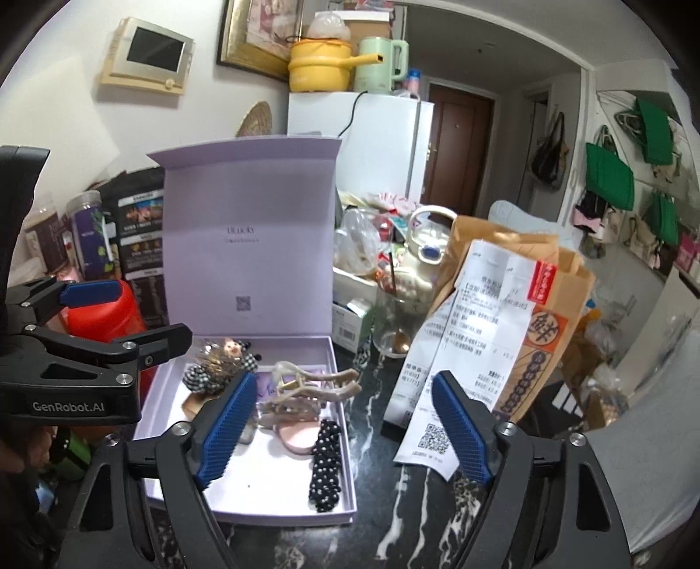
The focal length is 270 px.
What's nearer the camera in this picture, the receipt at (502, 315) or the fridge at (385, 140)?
The receipt
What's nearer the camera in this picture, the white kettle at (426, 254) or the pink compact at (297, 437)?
The pink compact
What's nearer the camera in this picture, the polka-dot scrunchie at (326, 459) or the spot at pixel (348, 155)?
The polka-dot scrunchie at (326, 459)
